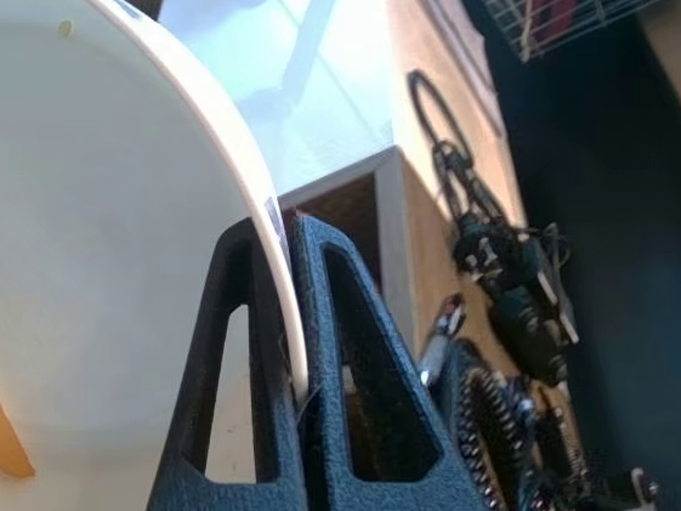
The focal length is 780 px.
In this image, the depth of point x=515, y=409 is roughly 468 mm.
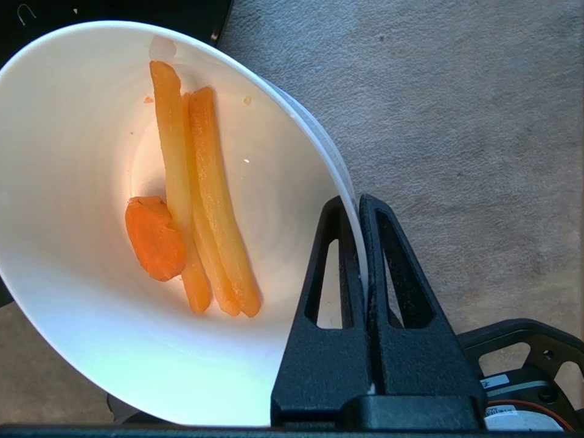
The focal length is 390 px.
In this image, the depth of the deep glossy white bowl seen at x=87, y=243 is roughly 148 mm.
